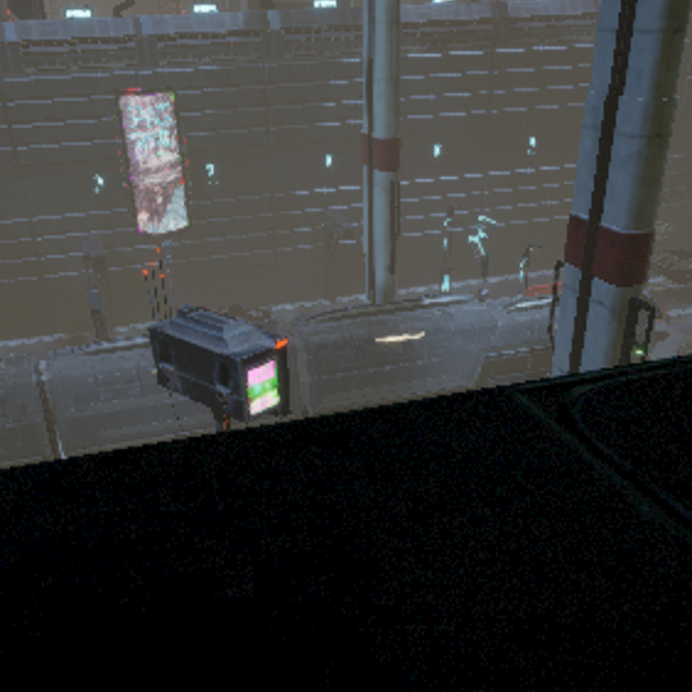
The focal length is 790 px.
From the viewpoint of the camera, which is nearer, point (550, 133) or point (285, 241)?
point (285, 241)

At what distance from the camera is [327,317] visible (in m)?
27.3

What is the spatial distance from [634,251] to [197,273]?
95.3 feet

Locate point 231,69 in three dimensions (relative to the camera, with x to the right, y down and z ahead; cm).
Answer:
(-546, -1268, 3947)

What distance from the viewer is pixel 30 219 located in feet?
128

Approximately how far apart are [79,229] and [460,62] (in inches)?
825

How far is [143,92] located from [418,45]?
1419 cm

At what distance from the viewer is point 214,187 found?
135 ft

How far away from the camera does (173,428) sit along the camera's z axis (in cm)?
2786

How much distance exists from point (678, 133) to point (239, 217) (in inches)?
1035

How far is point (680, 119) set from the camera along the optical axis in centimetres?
4846

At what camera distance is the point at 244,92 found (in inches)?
1574

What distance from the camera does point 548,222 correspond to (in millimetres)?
47823

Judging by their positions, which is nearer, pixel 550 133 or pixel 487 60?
pixel 487 60

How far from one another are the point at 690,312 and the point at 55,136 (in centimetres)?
3240

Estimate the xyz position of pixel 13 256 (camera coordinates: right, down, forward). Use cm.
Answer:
(-1627, -414, 3898)

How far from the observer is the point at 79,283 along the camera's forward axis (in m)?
40.4

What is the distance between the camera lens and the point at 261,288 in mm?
43802

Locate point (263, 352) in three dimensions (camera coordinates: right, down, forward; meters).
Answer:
(-1.44, 0.18, 13.77)

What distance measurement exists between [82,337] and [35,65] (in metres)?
12.5
